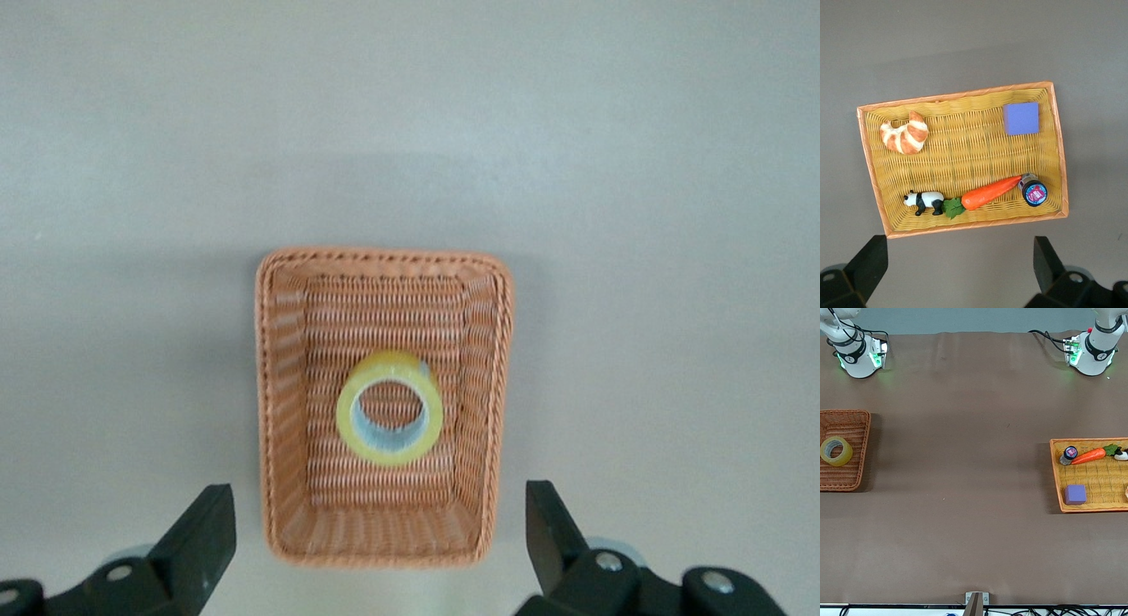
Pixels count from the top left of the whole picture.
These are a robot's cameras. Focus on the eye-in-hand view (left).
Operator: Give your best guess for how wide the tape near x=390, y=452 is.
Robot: About 0.108 meters
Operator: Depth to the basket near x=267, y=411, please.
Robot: About 0.488 meters
